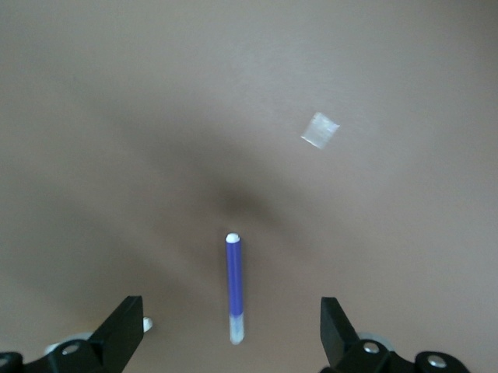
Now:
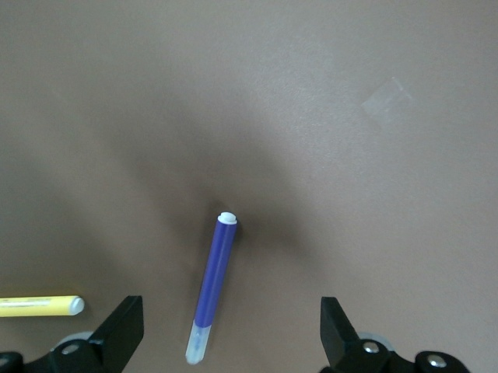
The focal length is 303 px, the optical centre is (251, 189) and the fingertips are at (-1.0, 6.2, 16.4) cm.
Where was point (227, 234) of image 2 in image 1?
[235, 249]
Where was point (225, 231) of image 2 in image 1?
[233, 247]
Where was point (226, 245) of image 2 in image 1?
[236, 256]
